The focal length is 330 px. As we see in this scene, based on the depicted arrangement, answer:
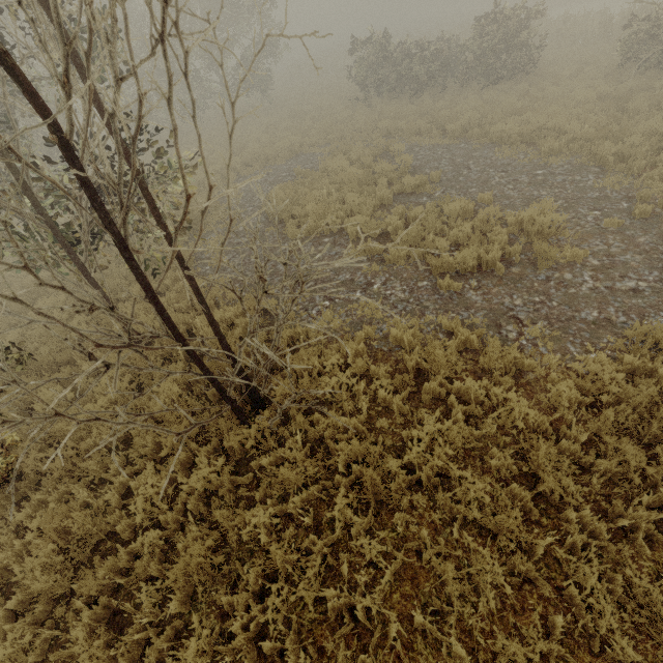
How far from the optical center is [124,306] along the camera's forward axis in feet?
28.2

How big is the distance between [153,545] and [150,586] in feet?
1.89

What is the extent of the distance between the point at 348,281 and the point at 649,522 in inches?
249

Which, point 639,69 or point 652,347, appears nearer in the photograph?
point 652,347

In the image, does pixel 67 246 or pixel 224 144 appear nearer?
pixel 67 246

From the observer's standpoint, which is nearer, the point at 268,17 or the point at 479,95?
the point at 479,95

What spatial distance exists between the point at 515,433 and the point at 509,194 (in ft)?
26.5

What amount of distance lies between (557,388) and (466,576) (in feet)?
9.10

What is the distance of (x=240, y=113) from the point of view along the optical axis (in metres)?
26.8

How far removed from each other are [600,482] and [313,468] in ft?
11.5

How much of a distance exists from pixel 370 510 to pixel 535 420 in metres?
2.60

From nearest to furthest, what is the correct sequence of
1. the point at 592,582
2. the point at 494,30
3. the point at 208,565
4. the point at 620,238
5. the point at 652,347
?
the point at 592,582 → the point at 208,565 → the point at 652,347 → the point at 620,238 → the point at 494,30

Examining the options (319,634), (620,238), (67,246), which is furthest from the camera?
(620,238)

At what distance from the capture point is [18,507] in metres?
5.30

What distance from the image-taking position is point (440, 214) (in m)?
9.56

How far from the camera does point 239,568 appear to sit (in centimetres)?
389

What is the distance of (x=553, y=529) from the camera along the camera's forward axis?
3.80m

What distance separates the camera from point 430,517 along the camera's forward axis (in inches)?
162

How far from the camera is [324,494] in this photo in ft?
14.9

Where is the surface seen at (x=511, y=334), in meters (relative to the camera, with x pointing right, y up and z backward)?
(3.23, -0.05, -5.96)

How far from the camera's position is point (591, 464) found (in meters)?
4.11

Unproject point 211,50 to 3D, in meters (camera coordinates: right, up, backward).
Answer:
(-8.64, 20.31, -23.94)
